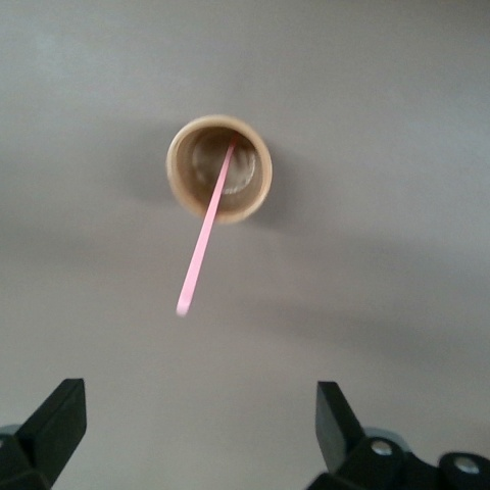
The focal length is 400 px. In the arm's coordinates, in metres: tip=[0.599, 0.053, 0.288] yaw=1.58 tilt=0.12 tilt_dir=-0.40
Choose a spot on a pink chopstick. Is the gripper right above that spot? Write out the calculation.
Pink chopstick: at (186, 300)
Spot straight below the gripper: (231, 241)
Gap right in the picture ≈ -0.022 m
Gap up in the picture ≈ 0.003 m
Picture right, in the arm's axes = (cos(yaw), sin(yaw)) = (cos(1.58), sin(1.58)) = (-0.009, 1.000)
Picture up, in the arm's axes = (-sin(yaw), cos(yaw)) = (-1.000, -0.009)
Move = gap right × picture right + gap up × picture up = -0.022 × (-0.009, 1.000) + 0.003 × (-1.000, -0.009) = (-0.003, -0.022) m
Goal = tip + move = (0.599, 0.053) + (-0.003, -0.022) = (0.596, 0.031) m
Distance to move = √((-0.003)² + (-0.022)²) = 0.022 m
Lined up (within 0.02 m)? 0.022 ≥ 0.02, so no
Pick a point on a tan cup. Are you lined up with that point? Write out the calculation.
Tan cup: at (243, 178)
Spot straight below the gripper: (231, 241)
Gap right in the picture ≈ 0.015 m
Gap up in the picture ≈ 0.071 m
Picture right, in the arm's axes = (cos(yaw), sin(yaw)) = (cos(1.58), sin(1.58)) = (-0.009, 1.000)
Picture up, in the arm's axes = (-sin(yaw), cos(yaw)) = (-1.000, -0.009)
Move = gap right × picture right + gap up × picture up = 0.015 × (-0.009, 1.000) + 0.071 × (-1.000, -0.009) = (-0.071, 0.014) m
Goal = tip + move = (0.599, 0.053) + (-0.071, 0.014) = (0.528, 0.067) m
Distance to move = √((-0.071)² + 0.014²) = 0.072 m
Lined up (within 0.02 m)? 0.072 ≥ 0.02, so no
